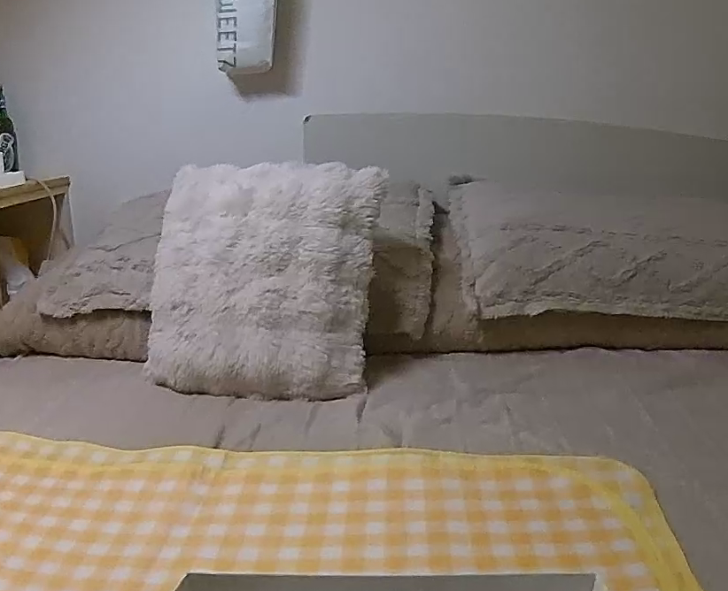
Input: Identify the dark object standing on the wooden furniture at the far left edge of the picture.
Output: It is a dark green bottle, partly cut off by the edge of the picture.
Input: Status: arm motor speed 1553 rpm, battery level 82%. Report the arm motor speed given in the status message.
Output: The arm motor speed is 1553 rpm.
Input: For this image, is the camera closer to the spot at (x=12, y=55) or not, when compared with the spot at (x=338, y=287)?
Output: no
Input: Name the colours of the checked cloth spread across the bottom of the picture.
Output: Yellow-orange and white
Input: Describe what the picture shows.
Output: A bed with grey-beige bedding and pillows has a fluffy white cushion propped near the headboard and a yellow-and-white checked cloth across the front, with a wooden piece of furniture holding a bottle at the left.
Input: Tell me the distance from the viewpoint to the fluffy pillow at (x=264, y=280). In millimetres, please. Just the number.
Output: 940
